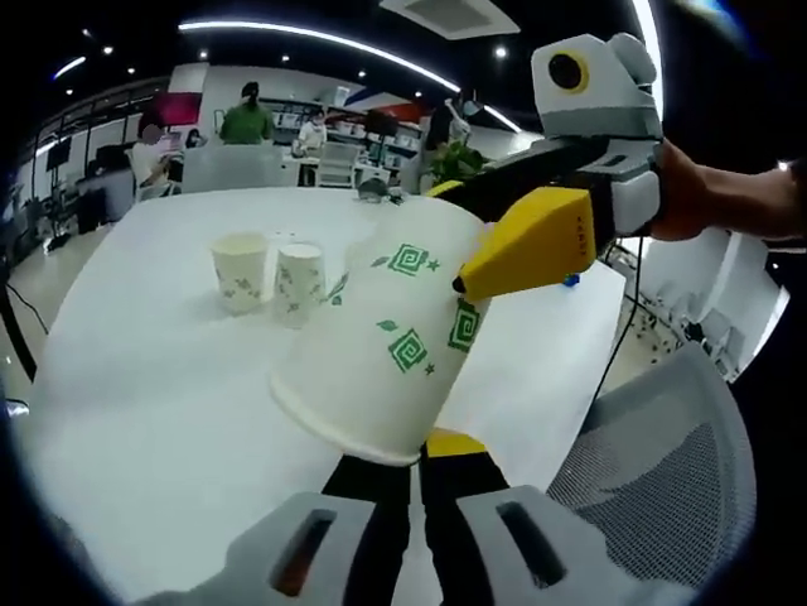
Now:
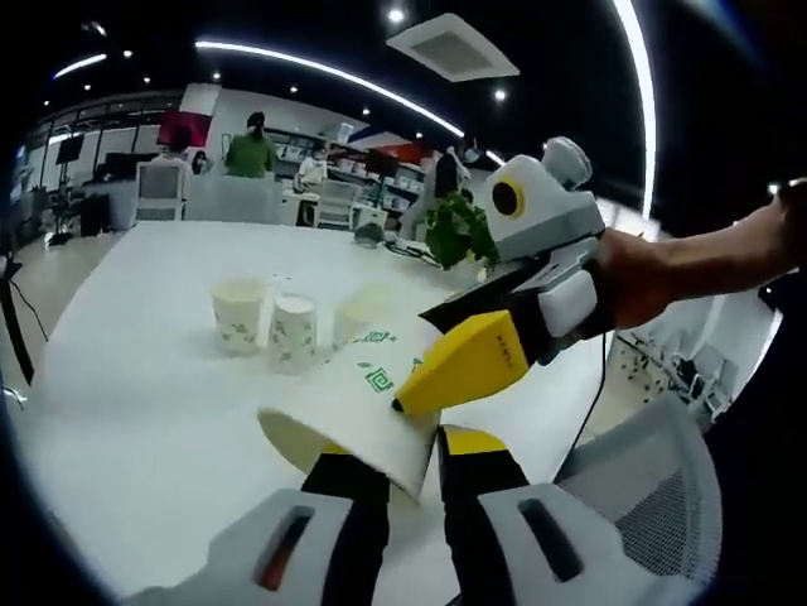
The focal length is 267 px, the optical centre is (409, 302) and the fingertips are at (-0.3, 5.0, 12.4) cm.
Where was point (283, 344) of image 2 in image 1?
[289, 294]
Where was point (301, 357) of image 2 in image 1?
[310, 307]
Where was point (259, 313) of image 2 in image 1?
[263, 268]
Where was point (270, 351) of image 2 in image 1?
[276, 303]
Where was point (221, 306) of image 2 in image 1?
[222, 261]
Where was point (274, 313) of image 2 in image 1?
[279, 262]
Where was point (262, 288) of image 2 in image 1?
[266, 241]
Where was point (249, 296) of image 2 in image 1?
[251, 247]
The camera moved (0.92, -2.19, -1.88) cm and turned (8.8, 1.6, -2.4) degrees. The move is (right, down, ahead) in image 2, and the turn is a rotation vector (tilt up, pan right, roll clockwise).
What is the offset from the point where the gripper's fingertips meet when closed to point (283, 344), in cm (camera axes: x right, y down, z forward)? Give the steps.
Match in image 1: (289, 294)
Lens distortion: too large to triangulate
Depth by eye ≈ 28.5 cm
Right of the camera ≈ -14.9 cm
Down from the camera ≈ 4.9 cm
Offset = (right, down, depth) − fingertips = (-14.9, 4.9, 28.5) − (-0.3, 5.0, 12.4) = (-14.6, -0.1, 16.1) cm
Would closing now pinch that exact spot? no
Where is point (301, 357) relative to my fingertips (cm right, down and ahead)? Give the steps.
Match in image 1: (310, 307)
Lens distortion: too large to triangulate
Depth by eye ≈ 30.0 cm
Right of the camera ≈ -13.1 cm
Down from the camera ≈ 6.7 cm
Offset = (right, down, depth) − fingertips = (-13.1, 6.7, 30.0) − (-0.3, 5.0, 12.4) = (-12.8, 1.7, 17.6) cm
Would closing now pinch that exact spot? no
